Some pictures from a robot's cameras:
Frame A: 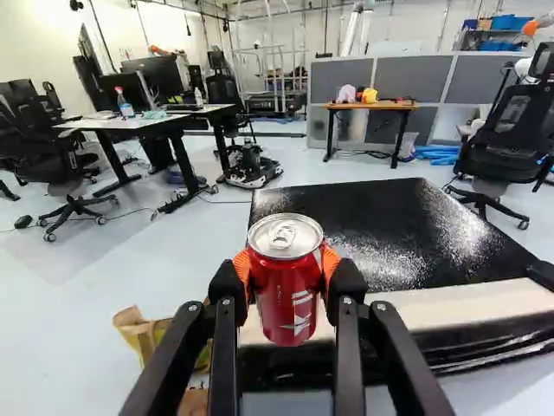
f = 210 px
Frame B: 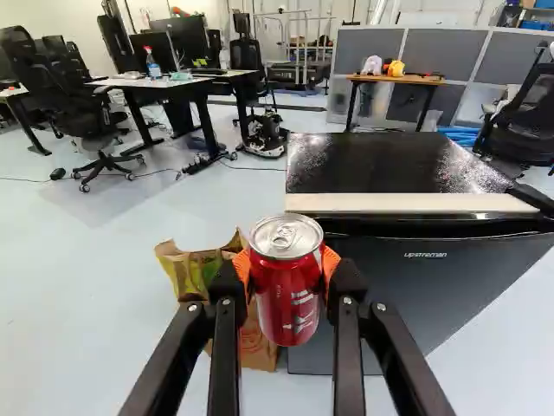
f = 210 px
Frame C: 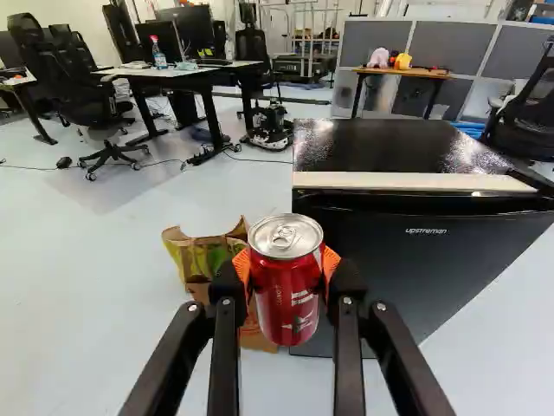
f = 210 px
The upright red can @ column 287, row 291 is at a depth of 14.4 centimeters.
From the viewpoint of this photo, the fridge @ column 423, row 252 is 39.6 centimeters away.
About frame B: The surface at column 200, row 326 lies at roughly 11.6 centimeters from the camera.
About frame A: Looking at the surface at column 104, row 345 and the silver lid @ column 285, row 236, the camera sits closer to the silver lid @ column 285, row 236.
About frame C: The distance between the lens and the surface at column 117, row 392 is 74.6 centimeters.
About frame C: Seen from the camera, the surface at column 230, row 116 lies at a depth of 340.4 centimeters.
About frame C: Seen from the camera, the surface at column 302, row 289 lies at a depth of 14.5 centimeters.
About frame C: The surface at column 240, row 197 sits 169.5 centimeters from the camera.
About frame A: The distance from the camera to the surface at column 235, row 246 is 154.5 centimeters.
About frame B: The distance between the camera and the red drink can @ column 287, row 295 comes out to 13.9 centimeters.
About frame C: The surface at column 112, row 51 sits 459.1 centimeters from the camera.
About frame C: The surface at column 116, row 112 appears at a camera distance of 170.7 centimeters.
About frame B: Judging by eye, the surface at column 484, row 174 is 42.8 centimeters from the camera.
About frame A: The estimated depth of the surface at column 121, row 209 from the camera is 206.3 centimeters.
